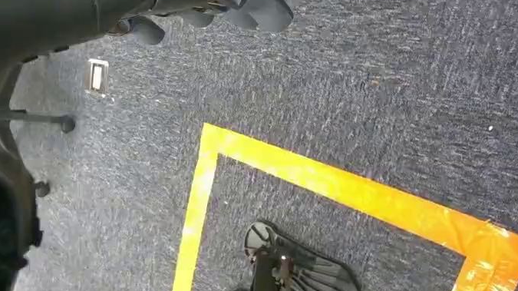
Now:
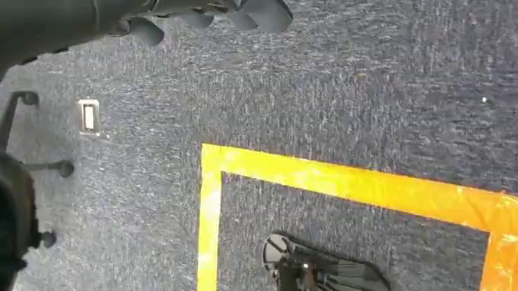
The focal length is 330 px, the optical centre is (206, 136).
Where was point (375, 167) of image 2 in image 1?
[369, 175]
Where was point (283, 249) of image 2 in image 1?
[265, 237]
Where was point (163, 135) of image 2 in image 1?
[166, 107]
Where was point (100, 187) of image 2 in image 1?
[99, 148]
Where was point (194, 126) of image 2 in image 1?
[199, 104]
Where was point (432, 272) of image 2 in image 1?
[403, 283]
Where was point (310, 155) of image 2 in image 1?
[307, 152]
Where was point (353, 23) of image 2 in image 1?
[375, 28]
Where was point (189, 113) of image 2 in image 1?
[196, 90]
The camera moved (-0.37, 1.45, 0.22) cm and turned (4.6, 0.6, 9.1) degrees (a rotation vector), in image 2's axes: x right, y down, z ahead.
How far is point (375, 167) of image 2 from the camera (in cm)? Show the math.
Match in image 1: (369, 175)
Lens distortion: small
Corrected for the turn = (369, 175) rotated by (-4.6, -0.6, -9.1) degrees = (372, 175)
Disparity in y = 175 − 167 = 8 px, too small to triangulate
Depth ≈ 55.2 cm
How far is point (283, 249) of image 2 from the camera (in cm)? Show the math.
Match in image 1: (265, 237)
Lens distortion: small
Corrected for the turn = (265, 237) rotated by (-4.6, -0.6, -9.1) degrees = (281, 256)
Disparity in y = 256 − 249 = 7 px, too small to triangulate
Depth ≈ 66.2 cm
